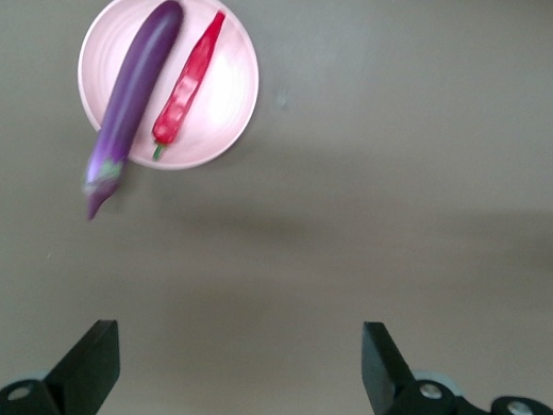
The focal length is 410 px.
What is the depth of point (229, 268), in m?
0.525
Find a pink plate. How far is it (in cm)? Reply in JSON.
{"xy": [220, 112], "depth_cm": 48.2}
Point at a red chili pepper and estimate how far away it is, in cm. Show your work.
Position in the image: (166, 127)
Edge pixels: (153, 156), (221, 12)
Span in pixels = sqrt((221 - 153)^2 + (156 - 12)^2) = 159 px
Actual span: about 17.6 cm
Distance from the camera = focal length * actual span / span in pixels = 410 * 17.6 / 159 = 45.4 cm
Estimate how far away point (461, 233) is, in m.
0.524
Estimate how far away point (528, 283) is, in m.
0.541
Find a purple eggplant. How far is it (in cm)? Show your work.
Position in the image: (150, 48)
Edge pixels: (88, 203), (169, 0)
Span in pixels = sqrt((169 - 88)^2 + (203 - 0)^2) = 219 px
Actual span: about 23.4 cm
Distance from the camera = focal length * actual span / span in pixels = 410 * 23.4 / 219 = 43.8 cm
